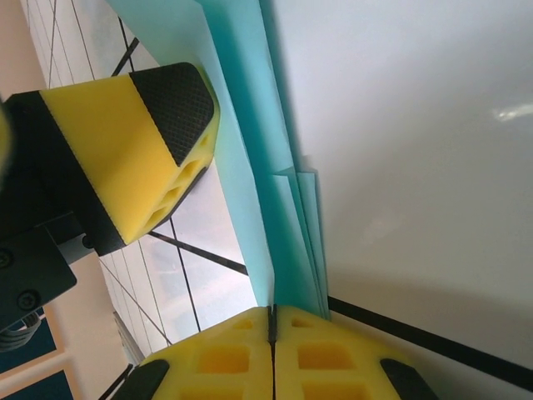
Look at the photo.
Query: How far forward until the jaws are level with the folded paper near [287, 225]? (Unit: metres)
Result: 0.006 metres
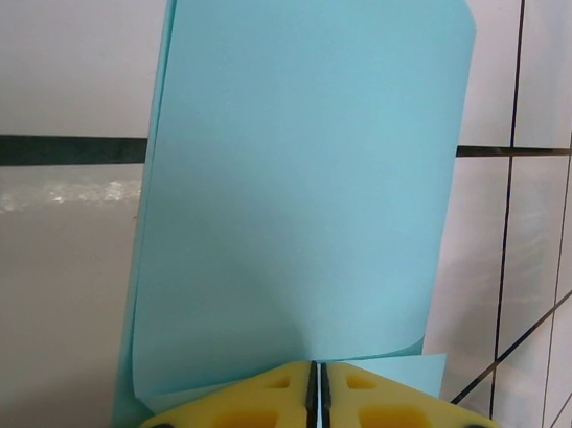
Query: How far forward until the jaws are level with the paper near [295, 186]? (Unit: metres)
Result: 0.016 metres
